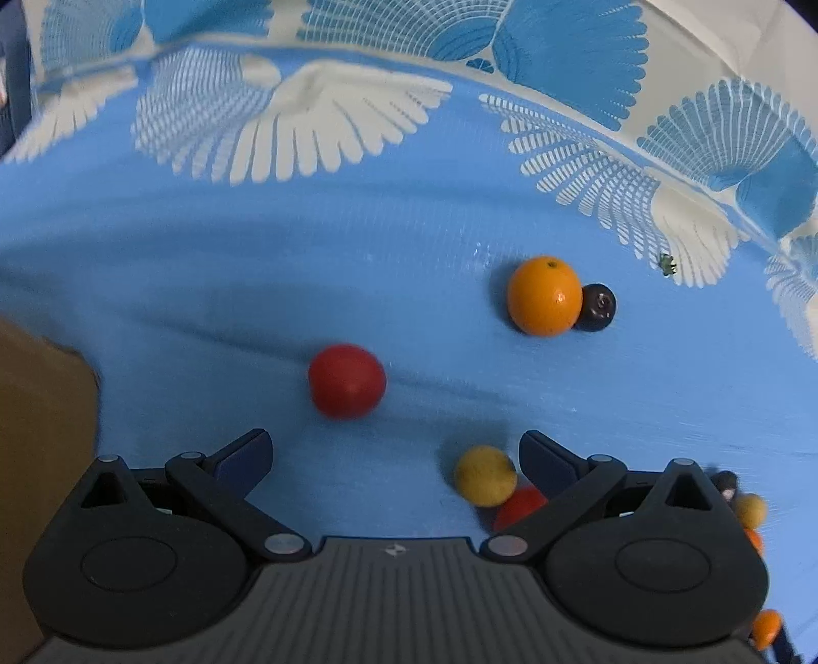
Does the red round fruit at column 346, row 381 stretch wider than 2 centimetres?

Yes

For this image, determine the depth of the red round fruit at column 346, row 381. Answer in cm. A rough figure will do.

It's 15 centimetres away.

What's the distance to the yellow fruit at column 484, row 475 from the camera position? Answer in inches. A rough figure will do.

It's 6 inches away.

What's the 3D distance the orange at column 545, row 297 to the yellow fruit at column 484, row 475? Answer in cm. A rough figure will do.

I'd say 8 centimetres.

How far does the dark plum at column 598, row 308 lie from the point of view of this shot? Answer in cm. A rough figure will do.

Close to 18 centimetres.

